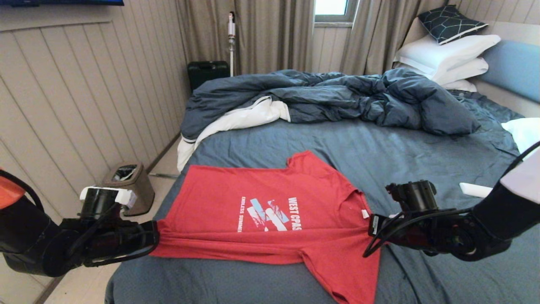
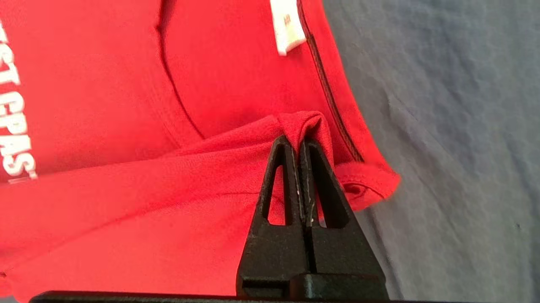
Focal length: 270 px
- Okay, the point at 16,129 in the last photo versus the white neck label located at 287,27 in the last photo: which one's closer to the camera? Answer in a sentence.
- The white neck label located at 287,27 in the last photo sits closer.
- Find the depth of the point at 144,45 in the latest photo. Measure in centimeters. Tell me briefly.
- Estimated at 15.0 cm.
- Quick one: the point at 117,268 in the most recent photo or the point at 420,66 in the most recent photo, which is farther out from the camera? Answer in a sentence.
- That would be the point at 117,268 in the most recent photo.
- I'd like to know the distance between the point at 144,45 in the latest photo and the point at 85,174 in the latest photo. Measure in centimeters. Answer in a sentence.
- I get 8.3 cm.
